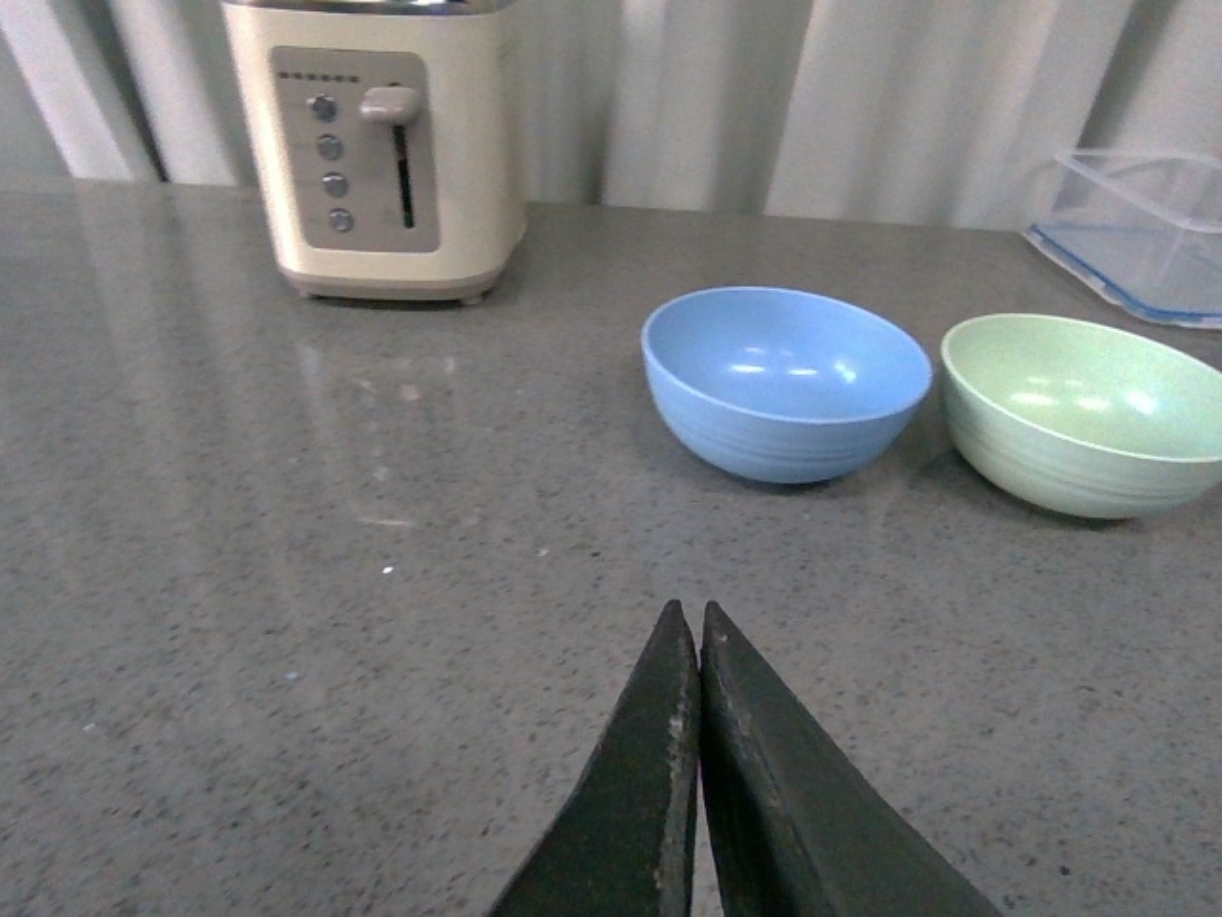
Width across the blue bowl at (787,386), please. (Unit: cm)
Something like 12.3 cm.
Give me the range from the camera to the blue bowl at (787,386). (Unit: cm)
I'd say 40.4 cm.
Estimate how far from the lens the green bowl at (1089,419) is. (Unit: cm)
38.9 cm or so.
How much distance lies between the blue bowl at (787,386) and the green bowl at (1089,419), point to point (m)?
I get 0.154 m.
